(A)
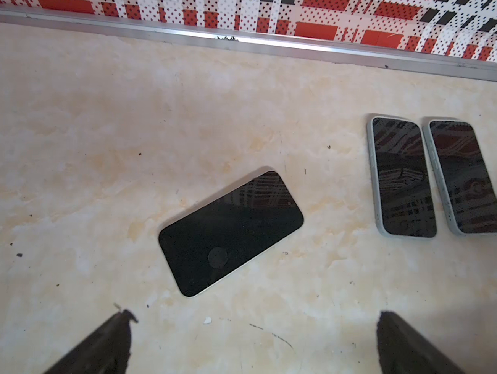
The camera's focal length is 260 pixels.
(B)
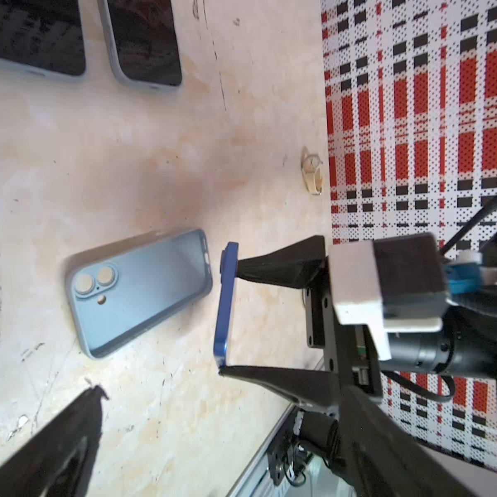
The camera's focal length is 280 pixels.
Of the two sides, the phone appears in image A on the right.
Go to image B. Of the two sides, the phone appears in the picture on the left.
